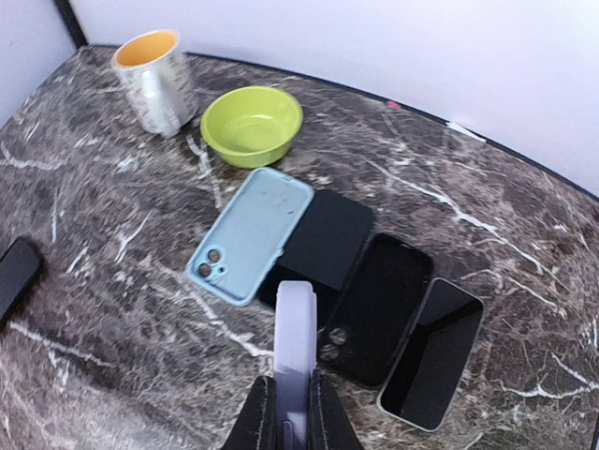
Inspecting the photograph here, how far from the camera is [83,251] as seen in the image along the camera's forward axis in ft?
1.082

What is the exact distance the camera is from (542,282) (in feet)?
1.003

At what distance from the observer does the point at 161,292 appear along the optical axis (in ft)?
1.018

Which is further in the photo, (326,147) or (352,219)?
(326,147)

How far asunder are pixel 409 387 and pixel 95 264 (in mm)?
358

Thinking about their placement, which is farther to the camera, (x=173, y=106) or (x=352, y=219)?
(x=173, y=106)

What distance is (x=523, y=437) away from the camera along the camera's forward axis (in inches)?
8.93

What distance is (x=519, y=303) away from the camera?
296 mm

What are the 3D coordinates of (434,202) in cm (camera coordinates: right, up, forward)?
(17.2, 2.8, 35.6)

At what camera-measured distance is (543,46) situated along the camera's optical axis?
0.272m

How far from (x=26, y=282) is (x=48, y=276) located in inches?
1.27

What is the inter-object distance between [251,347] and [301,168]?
0.210m

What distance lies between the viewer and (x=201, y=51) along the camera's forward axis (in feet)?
1.720

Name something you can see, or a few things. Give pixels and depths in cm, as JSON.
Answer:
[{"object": "phone case", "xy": [294, 341], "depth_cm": 9.6}, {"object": "light-blue case", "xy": [250, 234], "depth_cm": 33.4}, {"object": "pale-rimmed handset", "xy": [430, 341], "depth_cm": 27.9}]

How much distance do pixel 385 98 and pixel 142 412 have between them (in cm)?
51.2

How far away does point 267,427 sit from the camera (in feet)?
0.213

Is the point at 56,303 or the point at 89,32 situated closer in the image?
the point at 56,303

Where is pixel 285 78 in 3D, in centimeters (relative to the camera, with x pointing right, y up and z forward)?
(-0.7, 22.6, 45.8)
